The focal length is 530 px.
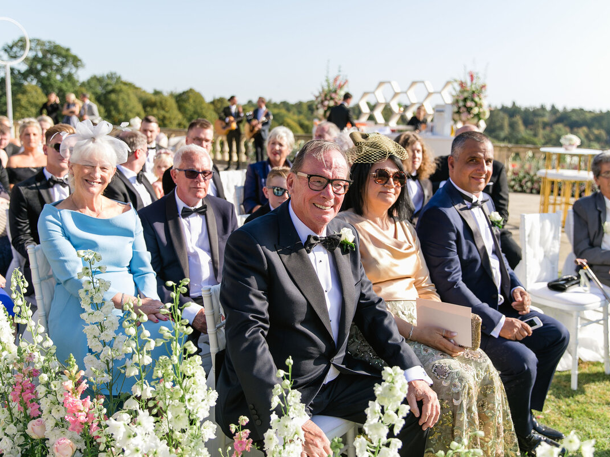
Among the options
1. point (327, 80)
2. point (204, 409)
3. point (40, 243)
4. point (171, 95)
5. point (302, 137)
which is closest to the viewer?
point (204, 409)

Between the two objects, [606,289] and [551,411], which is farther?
[606,289]

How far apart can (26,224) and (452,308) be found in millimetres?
3070

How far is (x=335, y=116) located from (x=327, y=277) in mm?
9694

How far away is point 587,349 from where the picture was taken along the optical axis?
4.57m

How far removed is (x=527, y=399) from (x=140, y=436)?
2.55m

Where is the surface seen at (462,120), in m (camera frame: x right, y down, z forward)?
(3.27, -2.23, 10.92)

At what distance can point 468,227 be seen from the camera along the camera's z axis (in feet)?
11.3

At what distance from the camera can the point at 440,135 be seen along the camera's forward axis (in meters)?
12.4

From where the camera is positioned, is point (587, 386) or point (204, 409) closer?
point (204, 409)

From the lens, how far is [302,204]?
2394mm

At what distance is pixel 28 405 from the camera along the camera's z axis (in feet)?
5.56

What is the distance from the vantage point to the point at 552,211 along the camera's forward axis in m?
10.8

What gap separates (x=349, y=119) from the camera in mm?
11782

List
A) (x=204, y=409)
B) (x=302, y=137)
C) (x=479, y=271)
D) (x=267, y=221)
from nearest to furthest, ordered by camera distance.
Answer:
1. (x=204, y=409)
2. (x=267, y=221)
3. (x=479, y=271)
4. (x=302, y=137)

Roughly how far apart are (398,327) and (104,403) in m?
1.49

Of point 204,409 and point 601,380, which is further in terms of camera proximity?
point 601,380

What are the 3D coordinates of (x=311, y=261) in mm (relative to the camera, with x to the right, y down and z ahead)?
(28, 149, 2361)

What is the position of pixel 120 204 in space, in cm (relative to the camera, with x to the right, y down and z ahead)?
(-113, -15, 329)

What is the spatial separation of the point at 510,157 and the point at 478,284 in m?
13.8

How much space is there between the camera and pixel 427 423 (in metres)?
2.33

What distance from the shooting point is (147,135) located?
297 inches

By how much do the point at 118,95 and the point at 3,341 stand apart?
4236 cm
